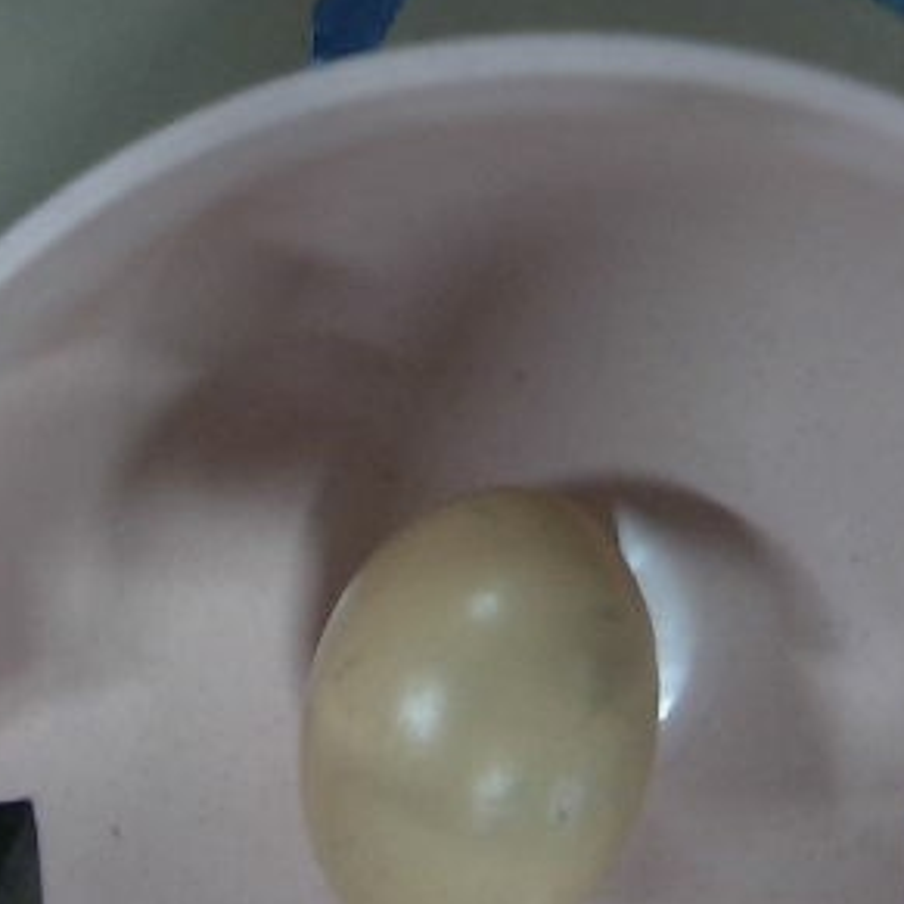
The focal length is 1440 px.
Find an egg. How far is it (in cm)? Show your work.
Position in the image: (483, 688)
Endpoints: (302, 728), (657, 728)
Size in the image = 657 - 302 = 355 px
Real size ≈ 4.2 cm
Depth = focal length × real size / size in the image = 1440 × 4.2 / 355 = 17.0 cm
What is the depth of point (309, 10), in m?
0.188
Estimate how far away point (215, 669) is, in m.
0.191
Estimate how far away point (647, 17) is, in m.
0.186
